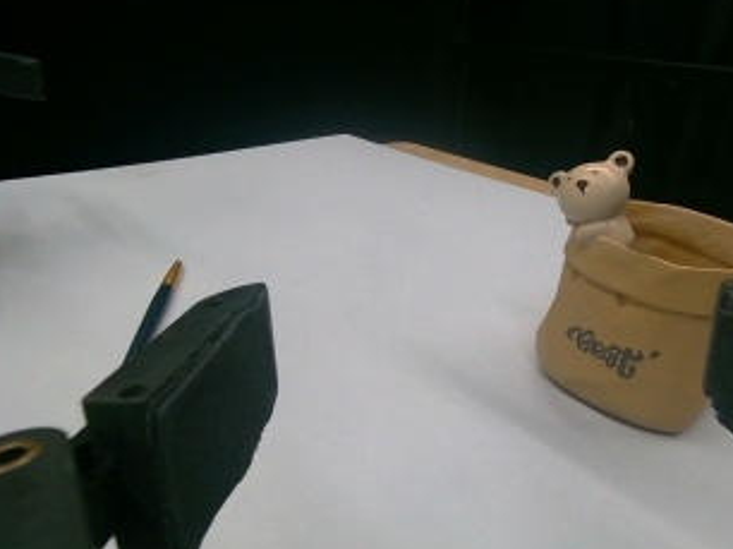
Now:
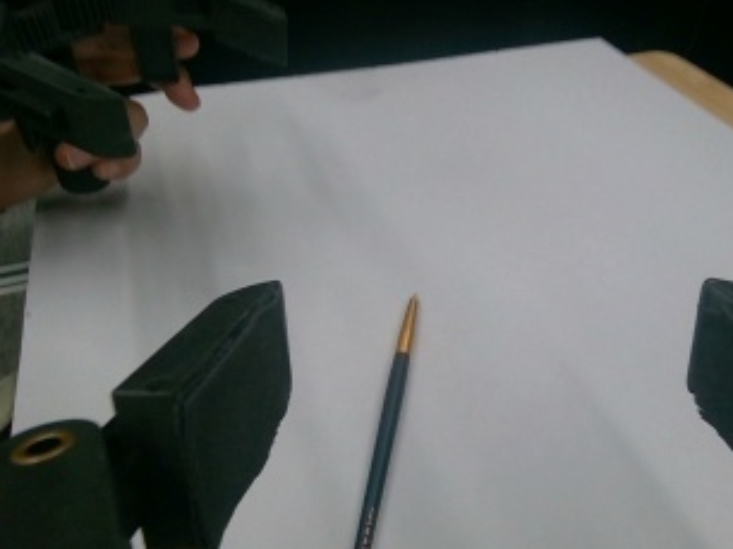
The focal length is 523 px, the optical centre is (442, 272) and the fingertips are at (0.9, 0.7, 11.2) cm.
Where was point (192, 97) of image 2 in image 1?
out of view
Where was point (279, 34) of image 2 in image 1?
[32, 74]
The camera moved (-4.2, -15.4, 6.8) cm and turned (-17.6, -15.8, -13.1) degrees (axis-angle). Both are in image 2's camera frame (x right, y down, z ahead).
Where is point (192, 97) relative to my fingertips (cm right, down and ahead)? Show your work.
Same point in image 1: out of view, so can't triangulate
Depth ≈ 27.0 cm
Right of the camera ≈ -13.0 cm
Down from the camera ≈ -9.2 cm
From the fingertips = (right, down, depth) − fingertips = (-13.0, -9.2, 27.0) − (0.9, 0.7, 11.2) = (-13.9, -9.9, 15.8) cm
If I closed now, would that point be between the fingertips? no
